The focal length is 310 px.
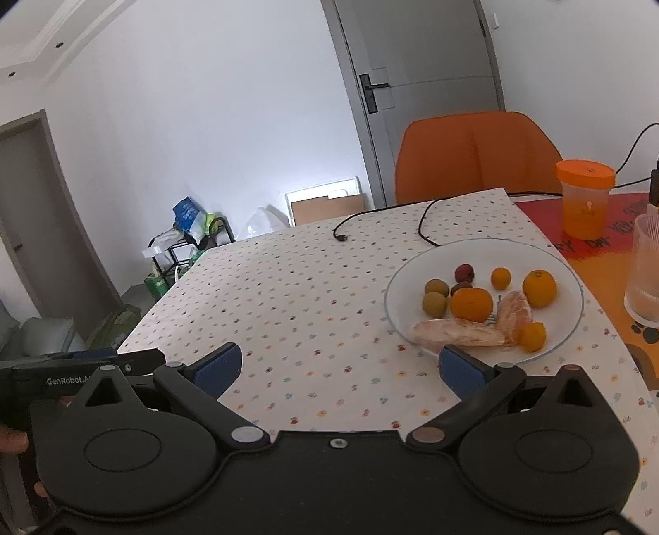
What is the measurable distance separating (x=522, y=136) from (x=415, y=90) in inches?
40.24

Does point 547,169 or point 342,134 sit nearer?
point 547,169

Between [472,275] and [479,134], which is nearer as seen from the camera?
[472,275]

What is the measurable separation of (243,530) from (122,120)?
252.8 cm

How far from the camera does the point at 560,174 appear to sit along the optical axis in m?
0.34

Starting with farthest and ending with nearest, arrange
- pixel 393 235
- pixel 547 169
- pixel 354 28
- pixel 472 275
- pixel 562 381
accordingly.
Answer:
pixel 354 28 → pixel 547 169 → pixel 393 235 → pixel 472 275 → pixel 562 381

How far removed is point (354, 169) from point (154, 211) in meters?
1.52

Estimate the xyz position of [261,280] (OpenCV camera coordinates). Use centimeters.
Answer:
(-11.1, 2.1, 49.7)

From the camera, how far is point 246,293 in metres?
0.48

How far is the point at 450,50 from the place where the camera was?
128.5 centimetres

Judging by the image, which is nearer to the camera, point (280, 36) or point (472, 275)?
point (472, 275)

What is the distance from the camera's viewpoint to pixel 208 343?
38.6 centimetres

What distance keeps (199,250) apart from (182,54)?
52.33 inches

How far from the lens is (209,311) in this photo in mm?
456

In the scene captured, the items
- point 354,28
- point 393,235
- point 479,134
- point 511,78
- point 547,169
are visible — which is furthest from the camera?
point 354,28

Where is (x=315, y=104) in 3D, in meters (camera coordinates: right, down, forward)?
(-0.086, -0.927, 1.579)

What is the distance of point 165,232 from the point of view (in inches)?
78.88

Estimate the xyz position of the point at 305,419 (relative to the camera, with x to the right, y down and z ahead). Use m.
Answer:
(-0.022, 0.133, 0.247)

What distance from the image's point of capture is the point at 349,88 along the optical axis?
4.895ft

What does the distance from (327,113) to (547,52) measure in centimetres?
120.4

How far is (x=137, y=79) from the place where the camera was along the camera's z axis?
1.55m

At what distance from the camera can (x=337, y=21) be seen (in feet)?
4.24

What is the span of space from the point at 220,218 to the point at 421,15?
1770 mm
